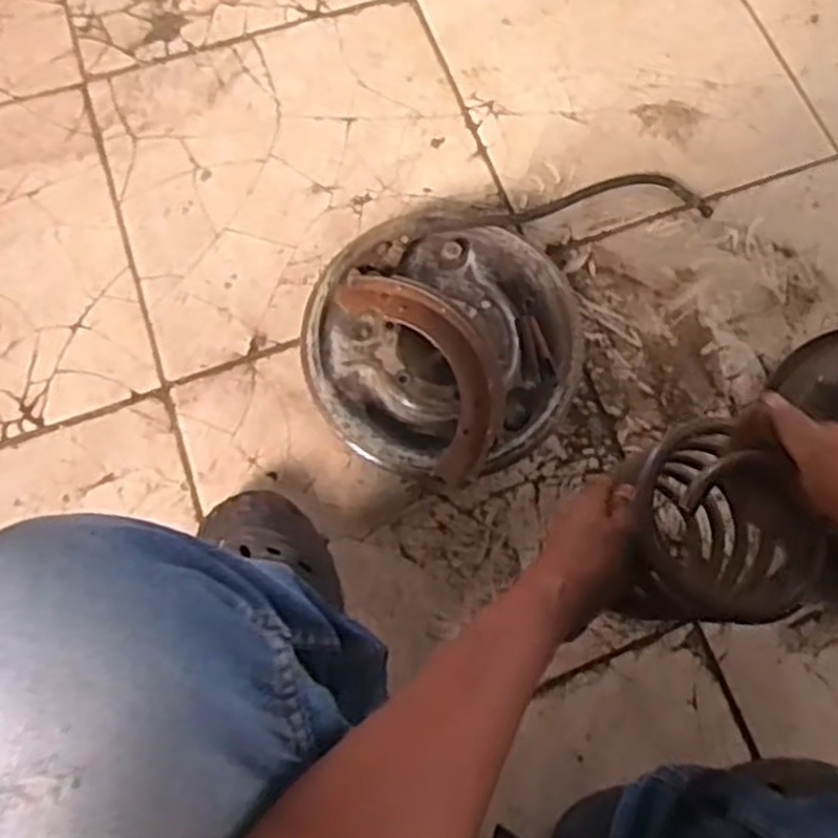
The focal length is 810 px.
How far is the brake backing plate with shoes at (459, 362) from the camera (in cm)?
83.1
